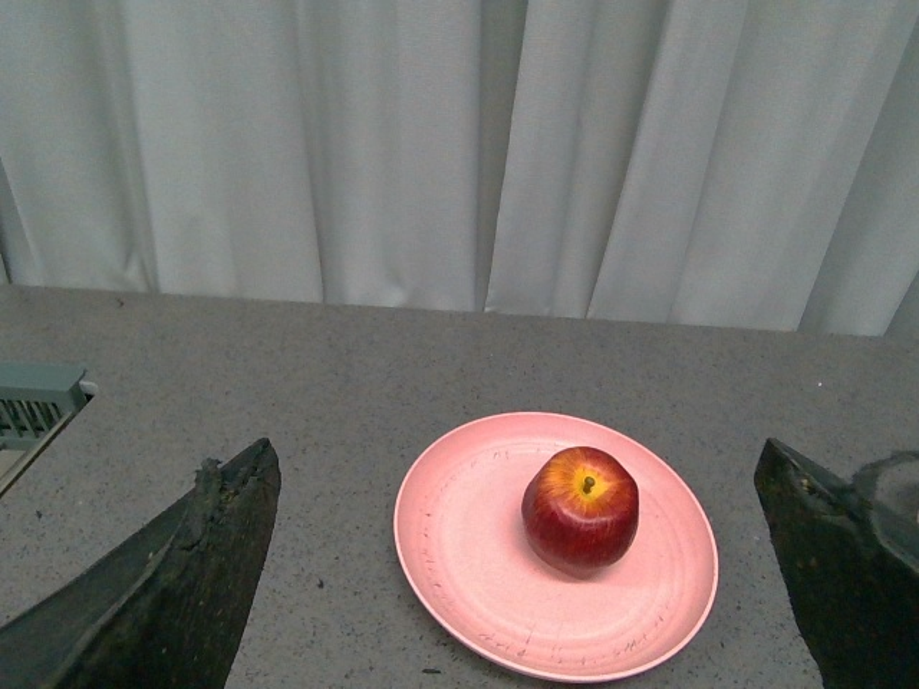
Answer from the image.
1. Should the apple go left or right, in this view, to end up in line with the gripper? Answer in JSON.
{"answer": "left"}
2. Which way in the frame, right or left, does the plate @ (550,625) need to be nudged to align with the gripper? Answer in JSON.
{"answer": "left"}
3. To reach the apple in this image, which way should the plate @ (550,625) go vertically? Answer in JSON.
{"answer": "up"}
